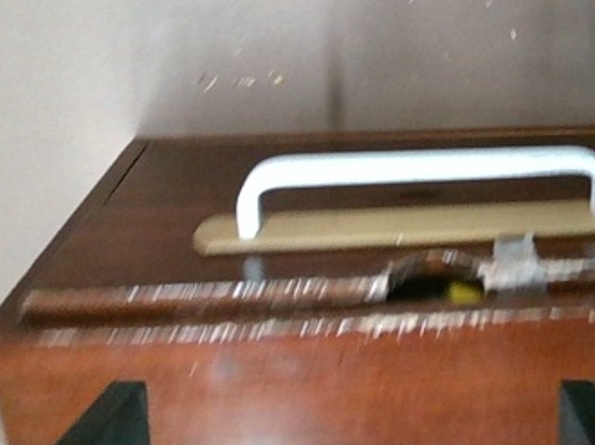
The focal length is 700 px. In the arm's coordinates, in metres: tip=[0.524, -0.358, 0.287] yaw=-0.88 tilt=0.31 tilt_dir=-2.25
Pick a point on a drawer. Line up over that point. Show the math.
Drawer: at (430, 245)
Spot straight below the gripper: (351, 168)
Gap right in the image ≈ 0.031 m
Gap up in the image ≈ -0.031 m
Image right, in the arm's axes = (cos(yaw), sin(yaw)) = (cos(-0.88), sin(-0.88)) = (0.637, -0.771)
Image up, in the arm's axes = (-sin(yaw), cos(yaw)) = (0.771, 0.637)
Move = gap right × image right + gap up × image up = 0.031 × (0.637, -0.771) + (-0.031) × (0.771, 0.637) = (-0.004, -0.044) m
Goal = tip + move = (0.524, -0.358) + (-0.004, -0.044) = (0.520, -0.402) m
Distance to move = √((-0.004)² + (-0.044)²) = 0.044 m
Already lined up (within 0.02 m)? 0.044 ≥ 0.02, so no
